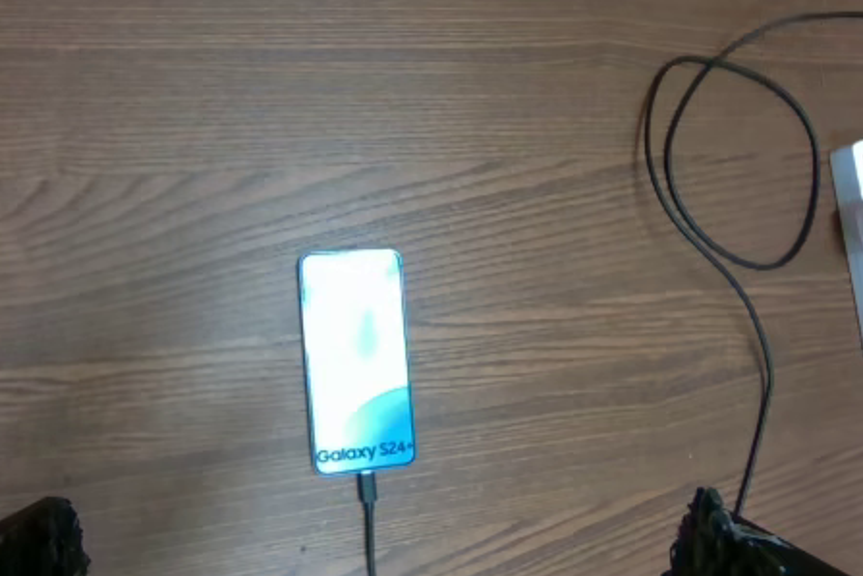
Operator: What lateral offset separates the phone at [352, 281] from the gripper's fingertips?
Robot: Estimate: 1.1 in to the left.
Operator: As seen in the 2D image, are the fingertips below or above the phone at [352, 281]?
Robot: In the 2D image, the fingertips are below the phone at [352, 281].
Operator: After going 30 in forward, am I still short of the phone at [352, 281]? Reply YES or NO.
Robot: NO
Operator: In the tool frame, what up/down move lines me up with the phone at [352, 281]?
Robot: It's 4.3 in down in the gripper's frame.
